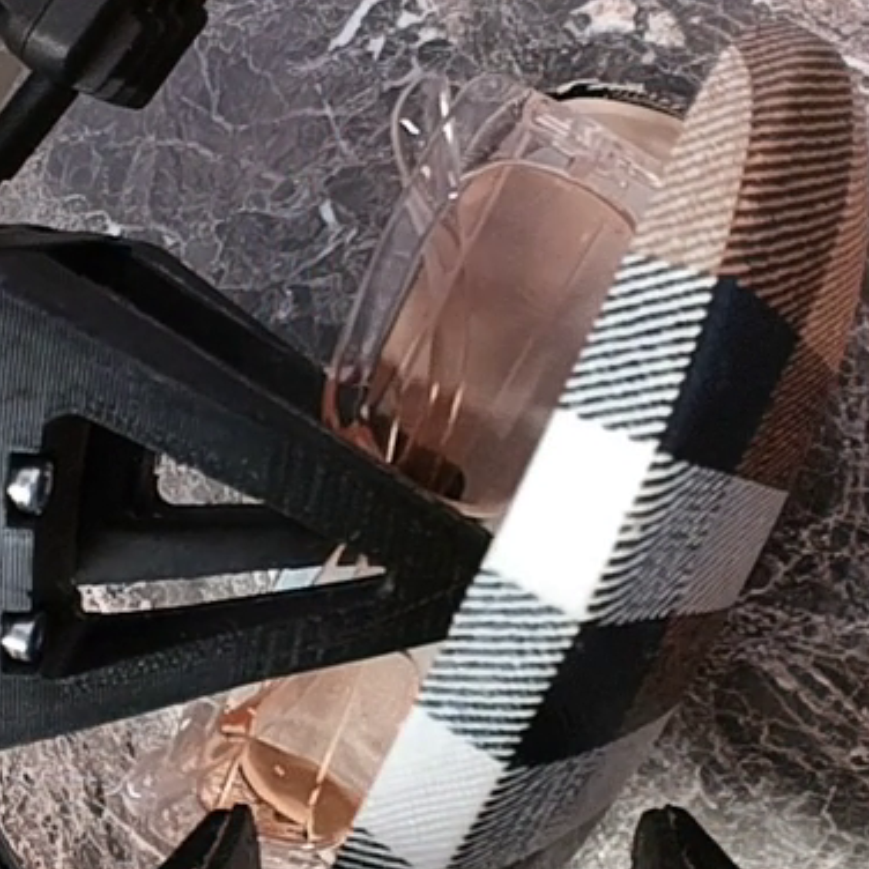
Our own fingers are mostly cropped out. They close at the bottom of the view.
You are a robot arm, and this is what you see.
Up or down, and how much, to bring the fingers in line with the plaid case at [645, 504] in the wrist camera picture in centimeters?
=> up: 5.2
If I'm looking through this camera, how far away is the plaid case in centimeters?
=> 7.1
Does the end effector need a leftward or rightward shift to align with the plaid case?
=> right
